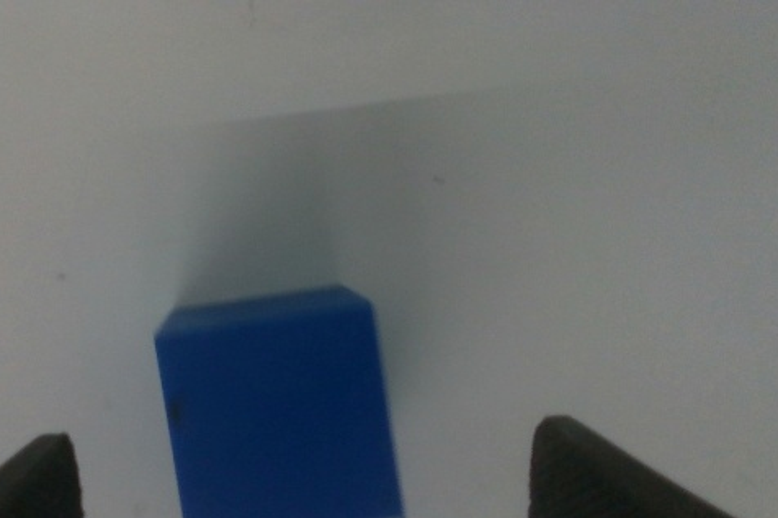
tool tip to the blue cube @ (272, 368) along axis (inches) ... 2
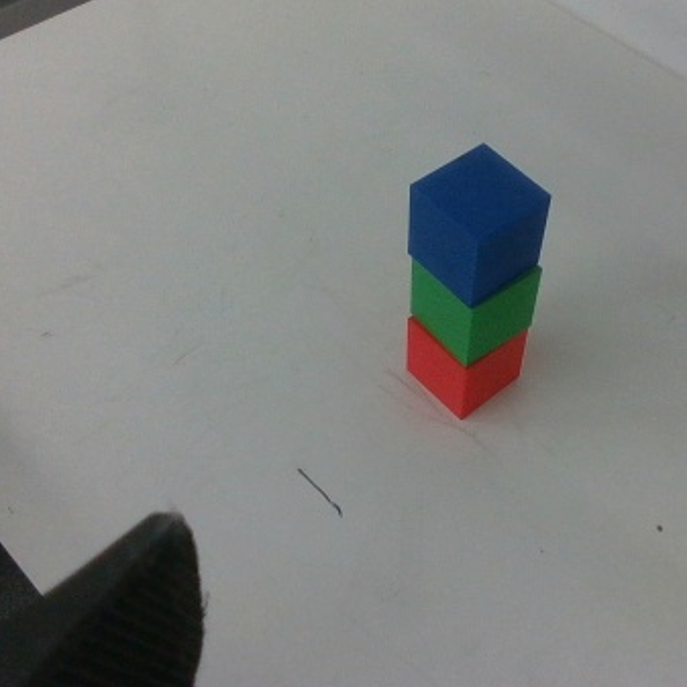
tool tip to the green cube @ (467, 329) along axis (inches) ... 14
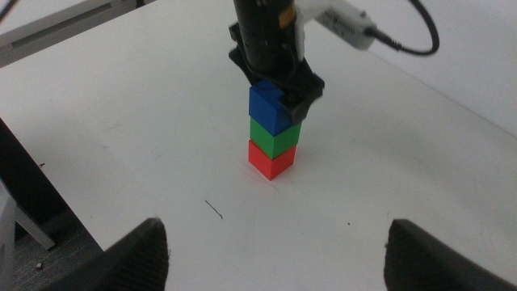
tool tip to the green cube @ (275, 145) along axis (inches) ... 14
